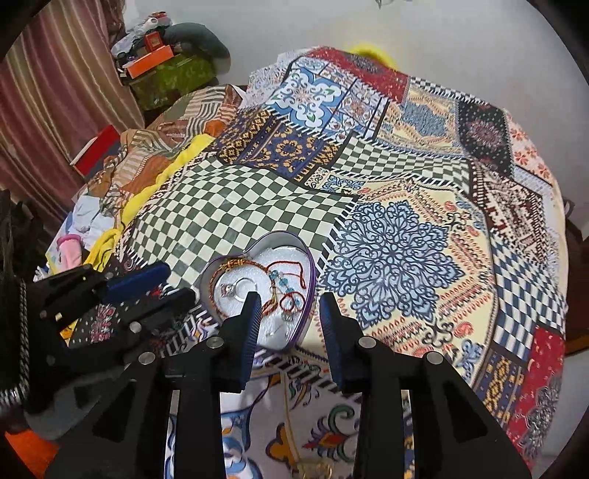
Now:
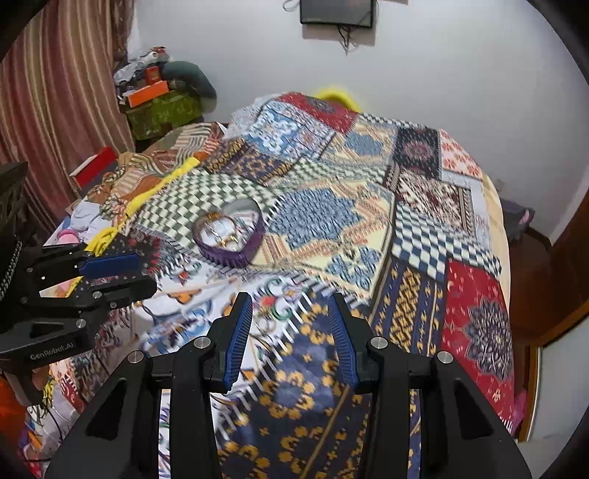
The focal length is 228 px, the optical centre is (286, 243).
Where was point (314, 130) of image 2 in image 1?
[363, 98]
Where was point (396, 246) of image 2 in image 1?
[499, 328]
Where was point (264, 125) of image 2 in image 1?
[295, 89]
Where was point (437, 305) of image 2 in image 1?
[514, 395]
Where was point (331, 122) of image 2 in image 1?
[381, 87]
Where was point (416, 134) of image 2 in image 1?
[480, 111]
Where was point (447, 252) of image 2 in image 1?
[536, 317]
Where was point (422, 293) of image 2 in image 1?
[506, 383]
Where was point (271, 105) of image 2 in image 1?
[302, 63]
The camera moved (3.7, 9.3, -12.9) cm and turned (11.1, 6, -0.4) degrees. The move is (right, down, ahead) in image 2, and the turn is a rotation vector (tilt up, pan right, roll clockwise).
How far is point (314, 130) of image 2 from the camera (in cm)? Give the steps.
In image 1: (363, 98)
Lens distortion: too large to triangulate
Estimated depth ≈ 56.1 cm
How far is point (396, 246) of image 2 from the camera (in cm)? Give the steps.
In image 1: (499, 328)
Lens distortion: too large to triangulate
Estimated depth ≈ 25.0 cm
